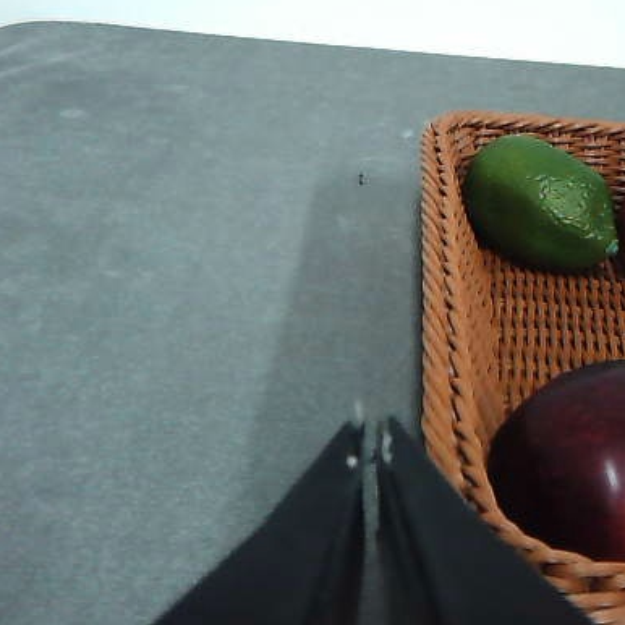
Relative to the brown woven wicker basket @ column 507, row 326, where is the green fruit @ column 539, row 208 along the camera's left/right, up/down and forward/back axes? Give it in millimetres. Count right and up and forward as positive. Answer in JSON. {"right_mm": 18, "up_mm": 55, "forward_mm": 14}
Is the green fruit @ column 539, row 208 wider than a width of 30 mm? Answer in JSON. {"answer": true}
